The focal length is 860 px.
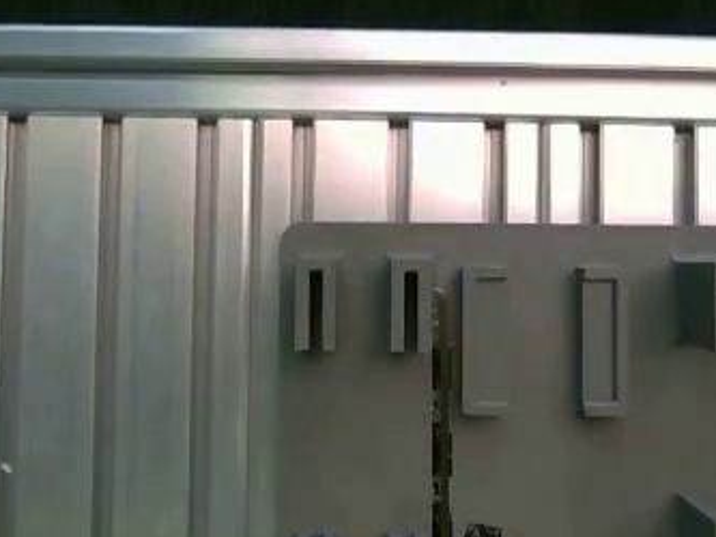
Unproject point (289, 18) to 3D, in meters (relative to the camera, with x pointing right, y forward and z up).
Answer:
(-0.093, 1.139, 0.338)

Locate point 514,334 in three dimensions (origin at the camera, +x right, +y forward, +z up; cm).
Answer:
(6.3, 34.2, -2.6)

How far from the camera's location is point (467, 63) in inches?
13.67

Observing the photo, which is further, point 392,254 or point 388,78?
point 388,78

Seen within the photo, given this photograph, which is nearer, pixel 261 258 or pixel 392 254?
pixel 392 254

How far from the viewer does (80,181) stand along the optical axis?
13.91 inches

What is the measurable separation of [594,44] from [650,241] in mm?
85

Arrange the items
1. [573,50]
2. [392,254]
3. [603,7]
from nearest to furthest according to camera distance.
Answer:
[392,254]
[573,50]
[603,7]

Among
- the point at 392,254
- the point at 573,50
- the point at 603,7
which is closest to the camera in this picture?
the point at 392,254

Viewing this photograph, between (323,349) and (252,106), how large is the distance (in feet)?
0.340

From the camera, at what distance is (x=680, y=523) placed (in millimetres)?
337

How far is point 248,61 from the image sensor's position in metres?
0.349

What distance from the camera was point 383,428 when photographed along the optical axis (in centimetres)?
34.4

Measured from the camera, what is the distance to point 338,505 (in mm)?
345

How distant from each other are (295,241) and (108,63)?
10.8 centimetres

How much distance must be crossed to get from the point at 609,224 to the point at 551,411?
79 mm

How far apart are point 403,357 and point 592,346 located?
0.244 feet

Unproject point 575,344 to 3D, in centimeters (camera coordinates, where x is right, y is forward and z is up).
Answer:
(8.7, 34.1, -3.0)

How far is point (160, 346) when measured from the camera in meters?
0.352

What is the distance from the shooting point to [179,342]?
35.2 cm

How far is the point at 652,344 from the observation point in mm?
341

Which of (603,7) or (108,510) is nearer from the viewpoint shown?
(108,510)

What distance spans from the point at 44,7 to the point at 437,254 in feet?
3.264
